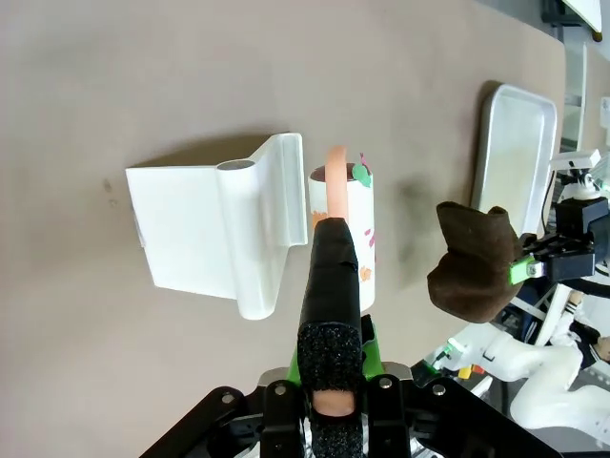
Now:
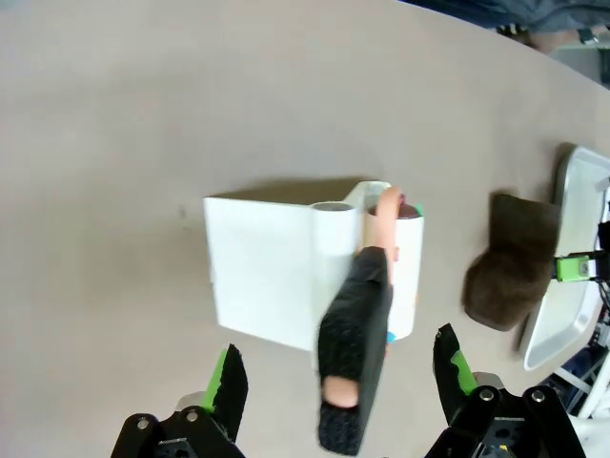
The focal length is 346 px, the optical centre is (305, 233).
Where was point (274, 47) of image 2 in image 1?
[178, 17]
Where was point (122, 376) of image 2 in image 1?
[77, 349]
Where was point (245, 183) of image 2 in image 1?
[161, 150]
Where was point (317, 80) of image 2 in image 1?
[222, 43]
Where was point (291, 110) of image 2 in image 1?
[197, 75]
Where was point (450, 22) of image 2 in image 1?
out of view
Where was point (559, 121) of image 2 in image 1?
[481, 60]
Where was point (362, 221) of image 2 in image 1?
[267, 175]
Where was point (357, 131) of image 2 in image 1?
[265, 87]
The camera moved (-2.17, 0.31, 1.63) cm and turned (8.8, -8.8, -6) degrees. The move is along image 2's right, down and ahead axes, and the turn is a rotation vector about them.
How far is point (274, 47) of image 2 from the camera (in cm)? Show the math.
Same point in image 1: (178, 17)
Lens distortion: too large to triangulate
Depth by eye: about 22.5 cm
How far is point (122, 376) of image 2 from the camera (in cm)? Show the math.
Same point in image 1: (77, 349)
Lens distortion: too large to triangulate
Depth by eye: about 24.9 cm
